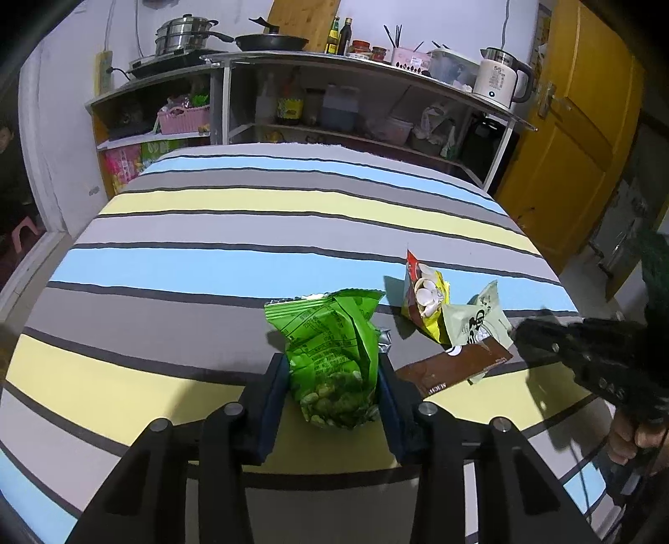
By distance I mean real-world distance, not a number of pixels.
Estimate the distance that separates the spot at pixel (443, 325) and the spot at pixel (495, 291). Tell me briefly.
=> Estimated: 6.6 centimeters.
Where in the image do you see a snack packet, and how far from the camera (in centimeters)?
=> (332, 359), 11.0 centimeters
whether the spot at pixel (455, 166) is farther from the viewer than the spot at pixel (248, 458)
=> yep
Point to the striped cloth.
=> (250, 234)
